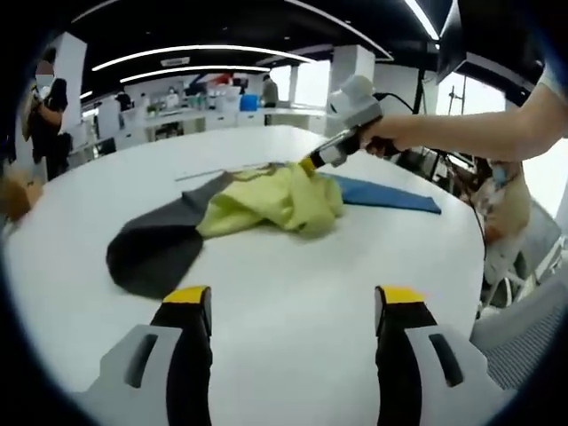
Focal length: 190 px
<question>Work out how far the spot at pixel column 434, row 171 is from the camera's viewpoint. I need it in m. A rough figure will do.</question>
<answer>1.45 m.</answer>
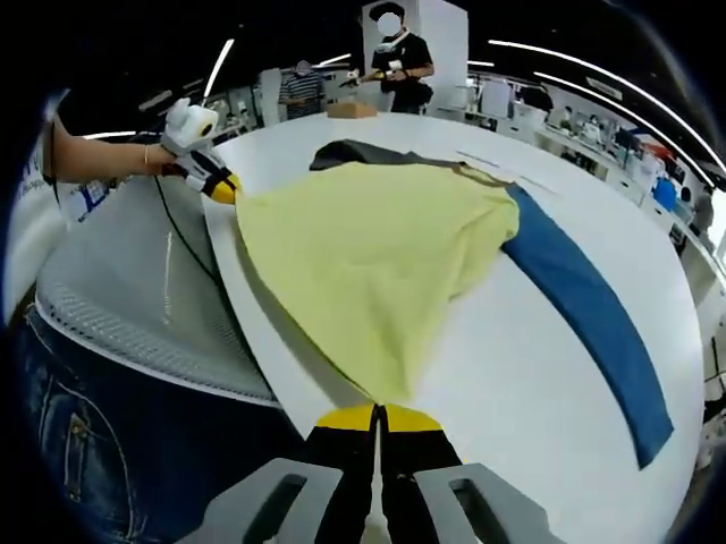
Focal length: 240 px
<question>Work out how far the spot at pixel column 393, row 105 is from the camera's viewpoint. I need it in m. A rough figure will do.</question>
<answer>1.24 m.</answer>
